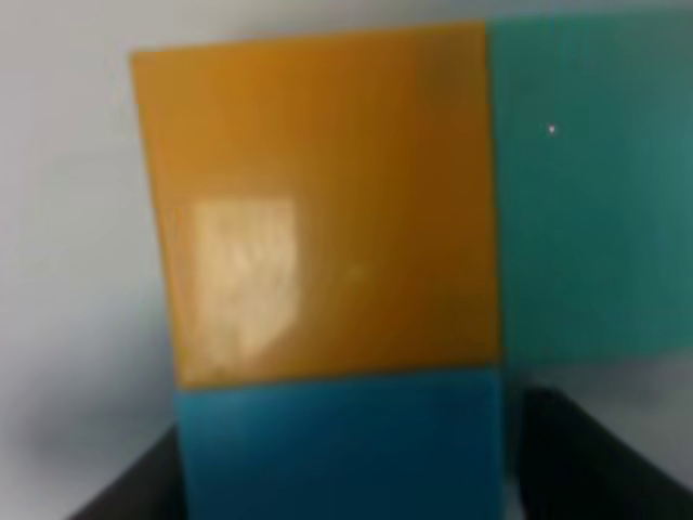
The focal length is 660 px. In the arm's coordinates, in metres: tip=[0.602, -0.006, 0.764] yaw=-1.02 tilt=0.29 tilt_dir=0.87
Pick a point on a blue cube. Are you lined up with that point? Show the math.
Blue cube: at (341, 444)
Where the gripper would land: (362, 425)
Error right in the picture ≈ -0.002 m
Error up in the picture ≈ 0.007 m (measured in the arm's xy plane; from this camera angle, the point appears below the landing spot)
Picture right, in the arm's axes = (cos(yaw), sin(yaw)) = (cos(-1.02), sin(-1.02)) = (0.523, -0.852)
Picture up, in the arm's axes = (-sin(yaw), cos(yaw)) = (0.852, 0.523)
Move = error right × picture right + error up × picture up = -0.002 × (0.523, -0.852) + 0.007 × (0.852, 0.523) = (0.005, 0.005) m
Target = tip + move = (0.602, -0.006) + (0.005, 0.005) = (0.607, -0.001) m
Length of the move = √(0.005² + 0.005²) = 0.007 m
Lined up (within 0.02 m)? 0.007 < 0.02, so yes
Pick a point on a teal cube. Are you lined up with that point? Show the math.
Teal cube: at (590, 184)
Where the gripper would land: (362, 425)
Error right in the picture ≈ 0.032 m
Error up in the picture ≈ 0.044 m
Picture right, in the arm's axes = (cos(yaw), sin(yaw)) = (cos(-1.02), sin(-1.02)) = (0.523, -0.852)
Picture up, in the arm's axes = (-sin(yaw), cos(yaw)) = (0.852, 0.523)
Move = error right × picture right + error up × picture up = 0.032 × (0.523, -0.852) + 0.044 × (0.852, 0.523) = (0.054, -0.004) m
Target = tip + move = (0.602, -0.006) + (0.054, -0.004) = (0.656, -0.010) m
Length of the move = √(0.054² + (-0.004)²) = 0.054 m
Lined up (within 0.02 m)? 0.054 ≥ 0.02, so no
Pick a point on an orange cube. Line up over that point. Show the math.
Orange cube: at (325, 194)
Where the gripper would land: (362, 425)
Error right in the picture ≈ -0.004 m
Error up in the picture ≈ 0.042 m
Picture right, in the arm's axes = (cos(yaw), sin(yaw)) = (cos(-1.02), sin(-1.02)) = (0.523, -0.852)
Picture up, in the arm's axes = (-sin(yaw), cos(yaw)) = (0.852, 0.523)
Move = error right × picture right + error up × picture up = -0.004 × (0.523, -0.852) + 0.042 × (0.852, 0.523) = (0.034, 0.025) m
Target = tip + move = (0.602, -0.006) + (0.034, 0.025) = (0.636, 0.019) m
Length of the move = √(0.034² + 0.025²) = 0.042 m
Lined up already (within 0.02 m)? 0.042 ≥ 0.02, so no
